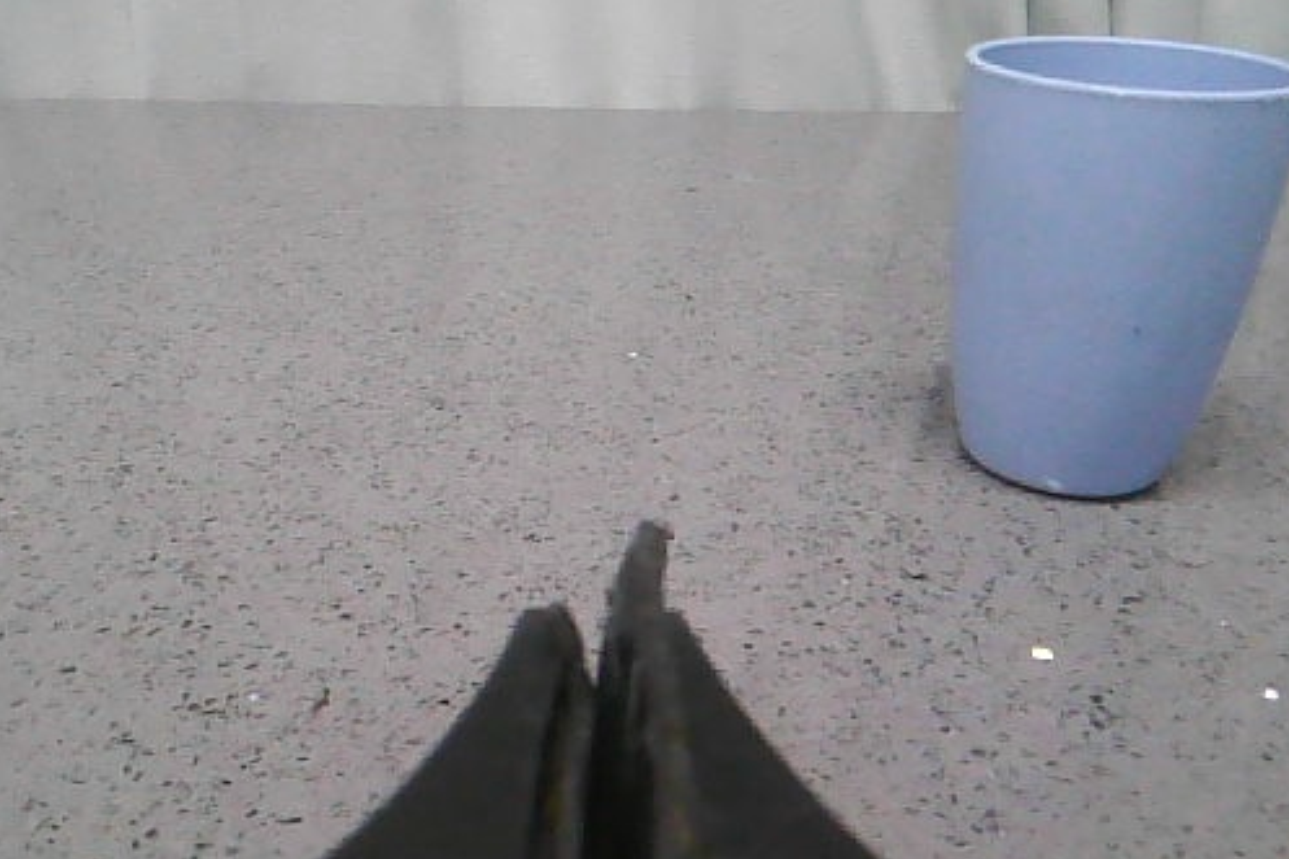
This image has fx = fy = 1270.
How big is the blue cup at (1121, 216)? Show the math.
Physical span ≈ 12.3 cm
Edge pixels: (1084, 499), (1145, 39)
Apparent span = √((1145 − 1084)² + (499 − 39)²) = 464 px
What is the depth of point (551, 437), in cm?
35.7
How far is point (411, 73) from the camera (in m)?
0.760
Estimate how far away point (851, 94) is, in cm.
78.4
